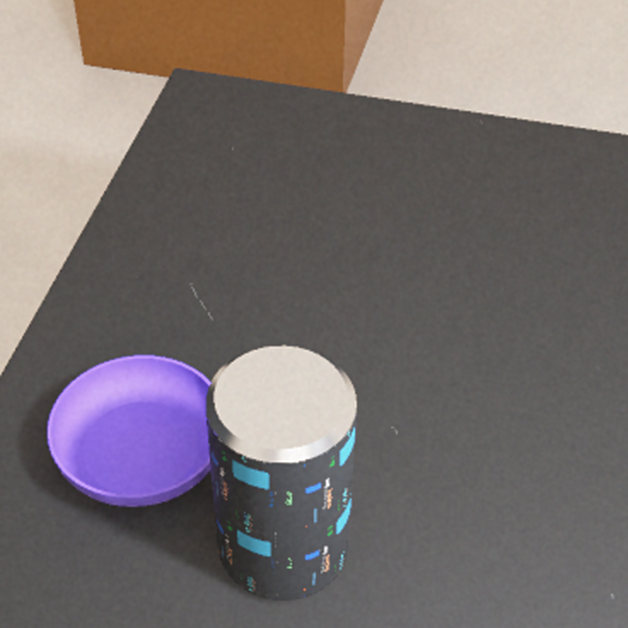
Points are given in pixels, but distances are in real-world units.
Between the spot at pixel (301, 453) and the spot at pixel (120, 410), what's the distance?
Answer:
18.9cm
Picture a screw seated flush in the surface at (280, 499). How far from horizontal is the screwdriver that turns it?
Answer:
0°
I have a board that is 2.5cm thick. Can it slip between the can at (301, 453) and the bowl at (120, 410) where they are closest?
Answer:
No
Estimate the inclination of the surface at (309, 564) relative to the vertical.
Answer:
0°
